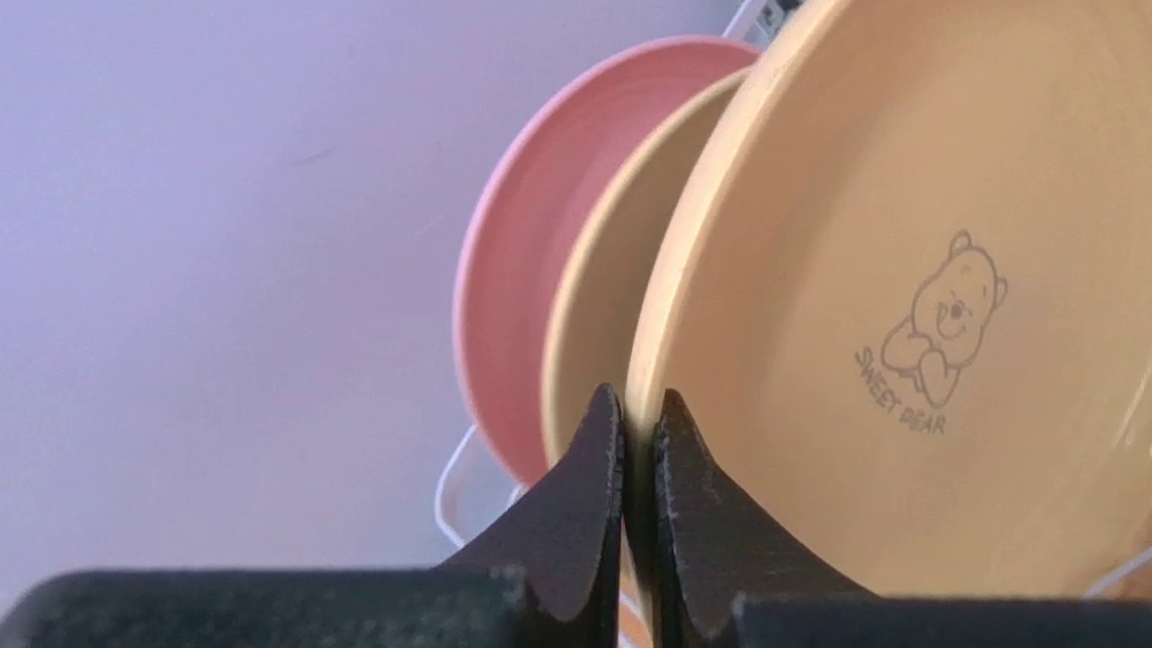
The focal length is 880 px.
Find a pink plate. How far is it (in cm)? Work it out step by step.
Pixel: (598, 119)
Edge pixels: (471, 415), (662, 39)
Span in the image = sqrt((662 - 471)^2 + (415 - 39)^2) = 422 px
Real span: about 14.8 cm
Distance from the camera = focal length * real span / span in the image = 880 * 14.8 / 422 = 30.9 cm
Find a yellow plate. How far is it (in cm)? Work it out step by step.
Pixel: (598, 301)
Edge pixels: (544, 445), (680, 108)
Span in the image = sqrt((680 - 544)^2 + (445 - 108)^2) = 363 px
Real span: about 10.6 cm
Distance from the camera = focal length * real span / span in the image = 880 * 10.6 / 363 = 25.7 cm
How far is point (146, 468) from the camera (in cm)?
42.9
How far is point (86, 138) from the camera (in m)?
0.38
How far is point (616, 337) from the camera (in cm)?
26.0
